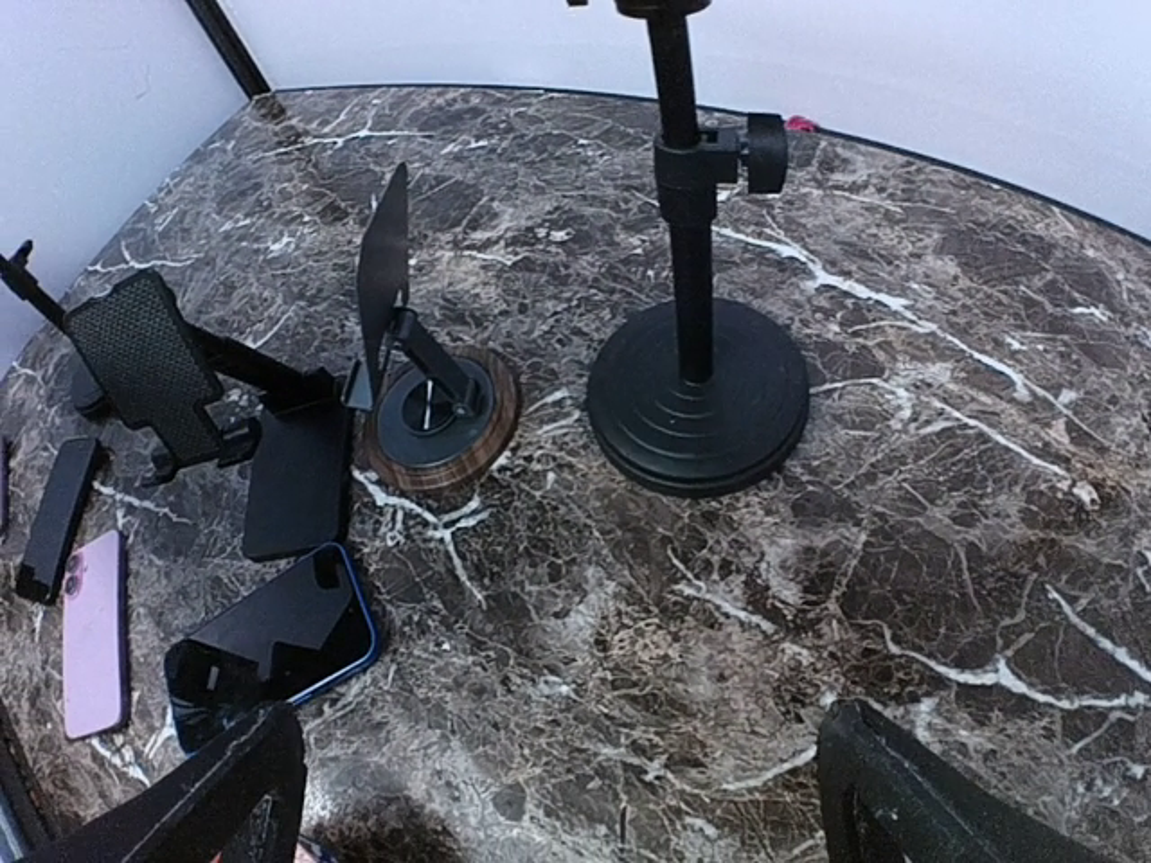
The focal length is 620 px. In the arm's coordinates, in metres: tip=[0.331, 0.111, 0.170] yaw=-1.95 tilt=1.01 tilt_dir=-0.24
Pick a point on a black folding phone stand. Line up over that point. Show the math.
Black folding phone stand: at (696, 387)
Going straight down, the gripper lands at: (650, 760)
Offset right in the picture ~ 0.035 m
Offset up in the picture ~ 0.164 m
Picture right, in the arm's axes = (cos(yaw), sin(yaw)) = (cos(-1.95), sin(-1.95)) = (-0.370, -0.929)
Picture up, in the arm's axes = (-sin(yaw), cos(yaw)) = (0.929, -0.370)
Move = offset right * picture right + offset up * picture up = 0.035 * (-0.370, -0.929) + 0.164 * (0.929, -0.370) = (0.139, -0.093) m
Goal = tip + move = (0.331, 0.111) + (0.139, -0.093) = (0.470, 0.018) m
Length of the move = sqrt(0.139**2 + (-0.093)**2) = 0.167 m
Lined up before the move (within 0.02 m)? 0.167 >= 0.02, so no
